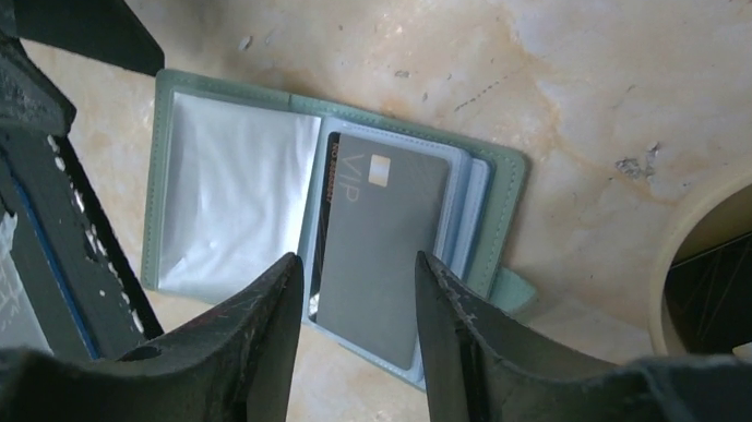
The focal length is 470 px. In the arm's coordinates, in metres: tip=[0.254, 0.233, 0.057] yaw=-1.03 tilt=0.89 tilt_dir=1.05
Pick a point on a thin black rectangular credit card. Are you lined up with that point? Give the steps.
Thin black rectangular credit card: pixel (385, 181)
Spot straight below the gripper: (405, 241)
Offset right in the picture ≈ -0.009 m
Offset up in the picture ≈ 0.023 m
Picture right, in the arm's axes = (cos(yaw), sin(yaw)) = (cos(-1.03), sin(-1.03)) = (0.515, -0.857)
Picture up, in the arm's axes = (-sin(yaw), cos(yaw)) = (0.857, 0.515)
Move = offset right * picture right + offset up * picture up = -0.009 * (0.515, -0.857) + 0.023 * (0.857, 0.515) = (0.015, 0.020) m
New position = tip + move = (0.254, 0.233) + (0.015, 0.020) = (0.269, 0.253) m
Distance to move = sqrt(0.015^2 + 0.020^2) = 0.025 m
Lined up (within 0.02 m)? 0.025 >= 0.02, so no
